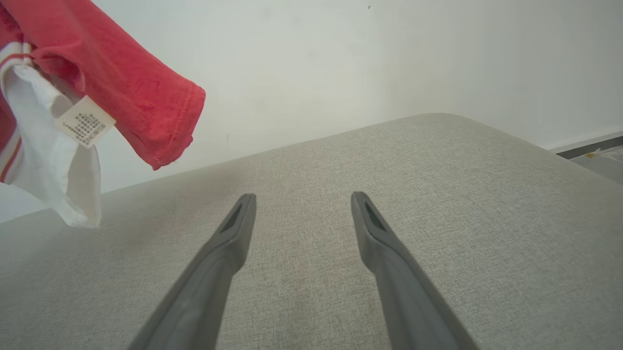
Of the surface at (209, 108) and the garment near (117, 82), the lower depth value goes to the garment near (117, 82).
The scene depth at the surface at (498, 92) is 59.9 cm.
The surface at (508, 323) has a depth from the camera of 14.1 cm.
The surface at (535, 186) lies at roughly 23.0 cm from the camera.
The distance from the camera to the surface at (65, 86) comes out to 16.5 cm.
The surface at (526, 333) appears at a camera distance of 13.5 cm.
